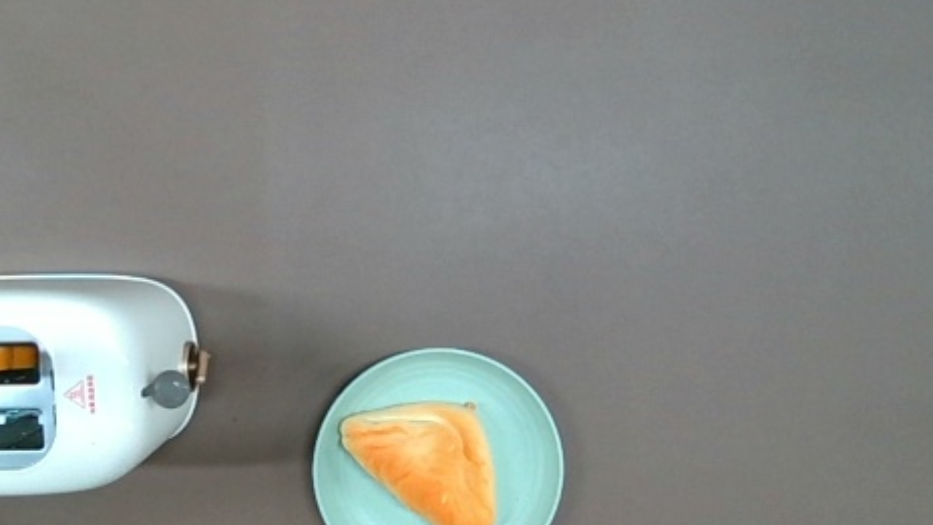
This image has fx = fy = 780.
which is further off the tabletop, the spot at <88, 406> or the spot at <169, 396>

the spot at <88, 406>

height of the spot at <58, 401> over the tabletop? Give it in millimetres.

163 mm

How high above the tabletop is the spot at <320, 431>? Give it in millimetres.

22 mm

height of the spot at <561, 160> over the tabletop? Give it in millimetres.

0 mm

